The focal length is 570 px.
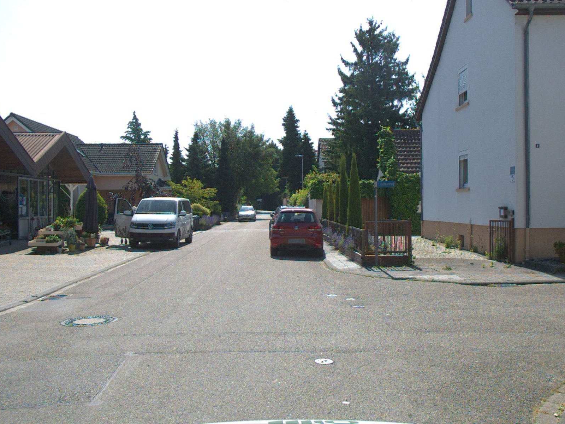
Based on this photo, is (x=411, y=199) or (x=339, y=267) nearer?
(x=339, y=267)

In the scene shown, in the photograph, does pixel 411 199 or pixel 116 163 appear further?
pixel 116 163

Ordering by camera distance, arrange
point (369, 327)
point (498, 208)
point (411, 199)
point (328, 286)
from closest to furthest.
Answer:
1. point (369, 327)
2. point (328, 286)
3. point (498, 208)
4. point (411, 199)

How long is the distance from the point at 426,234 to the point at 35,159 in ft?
53.6

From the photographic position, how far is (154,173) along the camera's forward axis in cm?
4793

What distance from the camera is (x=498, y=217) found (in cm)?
1641

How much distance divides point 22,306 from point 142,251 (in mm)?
11245

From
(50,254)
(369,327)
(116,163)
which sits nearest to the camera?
(369,327)

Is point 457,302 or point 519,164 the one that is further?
point 519,164

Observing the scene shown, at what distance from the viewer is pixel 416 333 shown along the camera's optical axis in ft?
23.0

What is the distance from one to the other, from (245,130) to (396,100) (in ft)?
60.5

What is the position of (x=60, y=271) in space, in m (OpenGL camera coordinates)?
(-5.79, -1.49, -14.92)

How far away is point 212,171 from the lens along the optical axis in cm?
6341

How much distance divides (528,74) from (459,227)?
6.34 metres

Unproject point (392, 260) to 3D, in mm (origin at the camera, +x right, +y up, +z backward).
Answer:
(2910, -1227, -15135)

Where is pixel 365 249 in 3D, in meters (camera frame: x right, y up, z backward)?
(2.20, -0.95, -15.14)

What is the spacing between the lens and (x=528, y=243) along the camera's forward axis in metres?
15.0

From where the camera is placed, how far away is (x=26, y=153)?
21669mm

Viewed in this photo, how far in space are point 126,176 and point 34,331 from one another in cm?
3849

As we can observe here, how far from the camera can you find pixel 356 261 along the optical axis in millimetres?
15962

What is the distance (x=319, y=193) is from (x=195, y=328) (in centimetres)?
2245

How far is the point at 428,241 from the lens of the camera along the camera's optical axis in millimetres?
22223

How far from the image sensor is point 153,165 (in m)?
45.3
